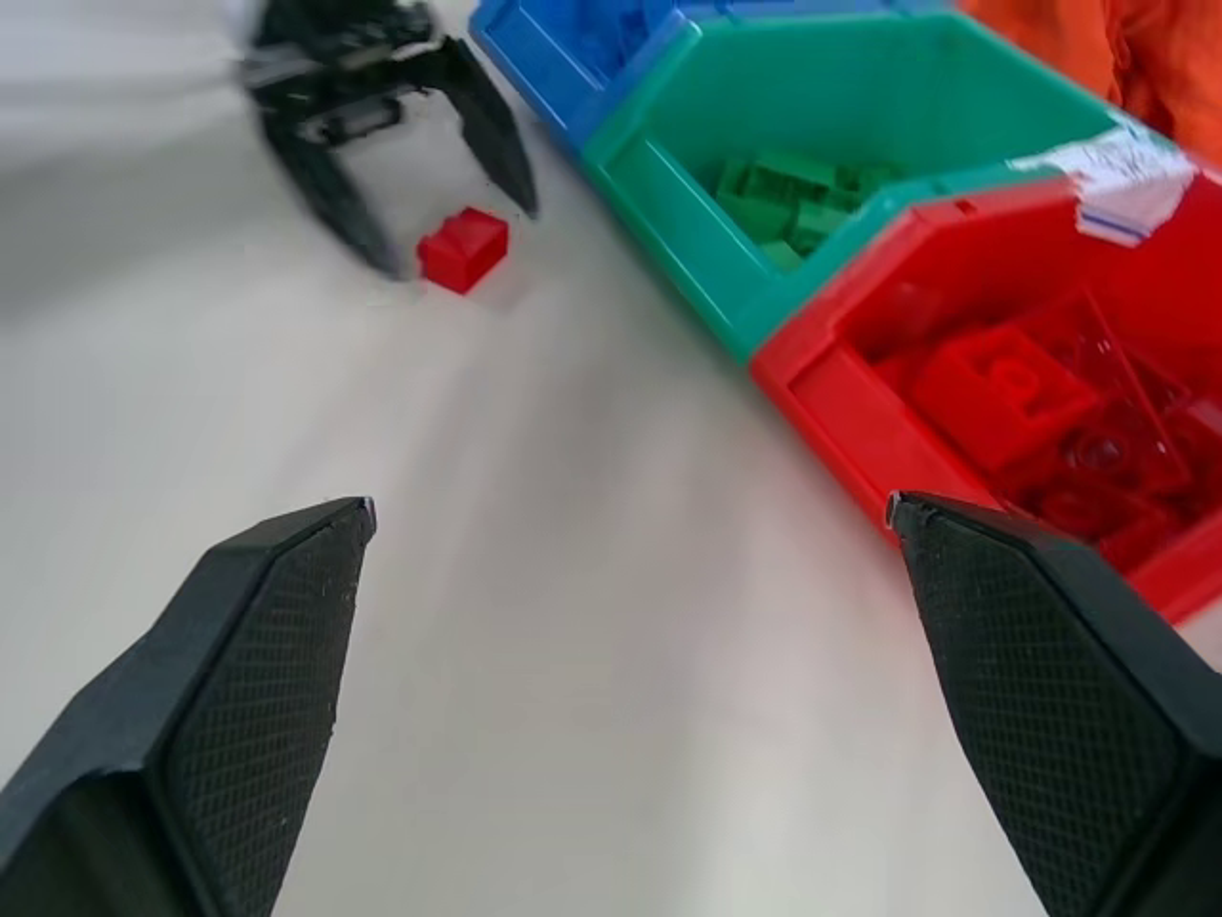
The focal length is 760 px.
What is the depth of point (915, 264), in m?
0.212
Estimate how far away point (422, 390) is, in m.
0.249
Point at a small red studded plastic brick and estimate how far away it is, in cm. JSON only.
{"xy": [464, 249], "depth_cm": 26.9}
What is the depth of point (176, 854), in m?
0.057
